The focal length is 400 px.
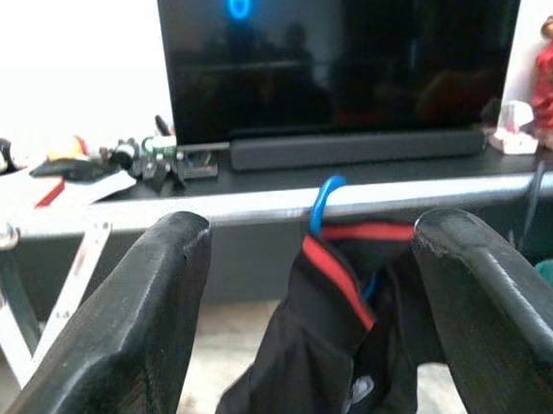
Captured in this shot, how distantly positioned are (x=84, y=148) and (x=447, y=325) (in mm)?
1331

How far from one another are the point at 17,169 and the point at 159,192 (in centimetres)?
51.5

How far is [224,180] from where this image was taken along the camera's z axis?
1058 millimetres

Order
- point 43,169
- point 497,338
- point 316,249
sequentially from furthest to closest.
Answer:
point 43,169
point 316,249
point 497,338

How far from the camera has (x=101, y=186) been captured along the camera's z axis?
986 millimetres

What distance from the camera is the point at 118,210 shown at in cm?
30.7

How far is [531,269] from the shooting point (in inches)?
2.63

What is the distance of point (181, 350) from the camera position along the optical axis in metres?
0.076

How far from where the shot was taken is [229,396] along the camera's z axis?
0.258 metres

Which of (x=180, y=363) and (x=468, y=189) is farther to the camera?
(x=468, y=189)

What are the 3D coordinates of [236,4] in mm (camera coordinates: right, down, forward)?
(-108, -548, 1051)

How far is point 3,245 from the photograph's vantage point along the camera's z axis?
1.027 ft

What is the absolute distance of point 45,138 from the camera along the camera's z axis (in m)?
1.238

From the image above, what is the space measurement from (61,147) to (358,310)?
1.148 metres

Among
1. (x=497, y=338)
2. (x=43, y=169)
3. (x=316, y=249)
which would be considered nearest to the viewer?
(x=497, y=338)

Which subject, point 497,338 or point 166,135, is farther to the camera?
point 166,135

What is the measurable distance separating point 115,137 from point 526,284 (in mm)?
1349

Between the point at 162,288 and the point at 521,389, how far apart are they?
60 mm

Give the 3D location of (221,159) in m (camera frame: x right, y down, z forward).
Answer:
(-0.166, -0.145, 1.198)

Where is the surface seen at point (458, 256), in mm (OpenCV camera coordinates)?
(35, 10, 75)

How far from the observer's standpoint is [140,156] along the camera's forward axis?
119.7 centimetres

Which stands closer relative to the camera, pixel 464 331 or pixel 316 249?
pixel 464 331
